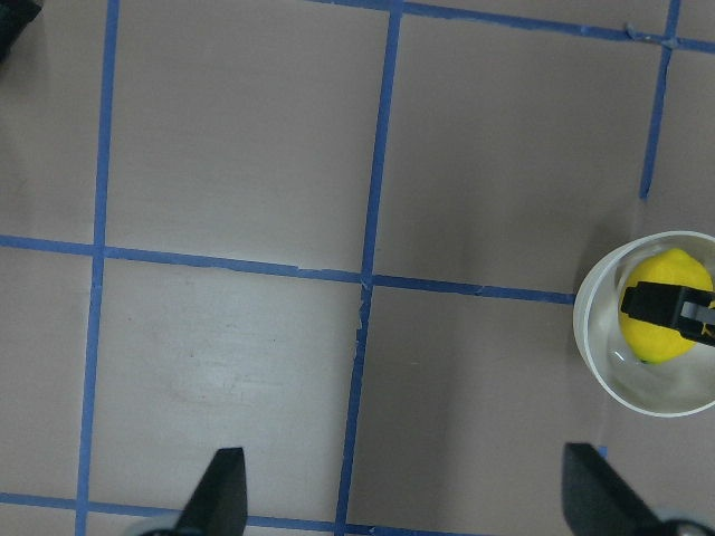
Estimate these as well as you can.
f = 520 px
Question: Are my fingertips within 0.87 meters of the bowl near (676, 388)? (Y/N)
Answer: Y.

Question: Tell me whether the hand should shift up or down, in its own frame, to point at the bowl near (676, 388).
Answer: Down.

